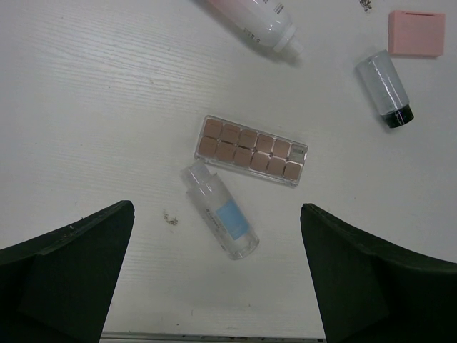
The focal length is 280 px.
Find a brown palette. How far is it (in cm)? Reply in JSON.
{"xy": [229, 144], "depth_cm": 31.5}
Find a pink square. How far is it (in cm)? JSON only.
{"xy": [416, 32], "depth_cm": 35.4}
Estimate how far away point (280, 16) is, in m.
0.282
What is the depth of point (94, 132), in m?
0.299
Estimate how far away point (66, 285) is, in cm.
8.9
